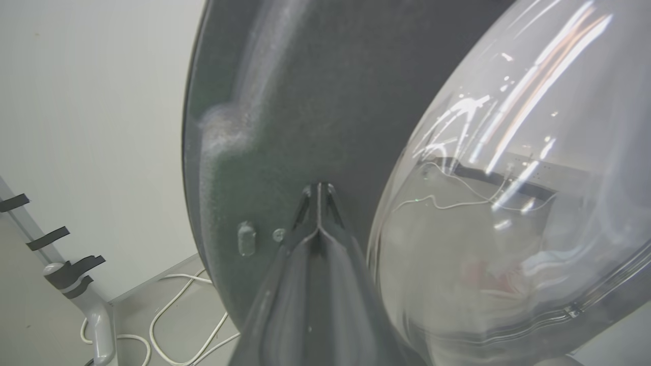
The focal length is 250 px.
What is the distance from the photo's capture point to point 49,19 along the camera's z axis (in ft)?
1.38

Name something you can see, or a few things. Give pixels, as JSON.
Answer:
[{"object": "grey taped post", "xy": [97, 315]}, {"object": "glass bowl", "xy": [508, 213]}]
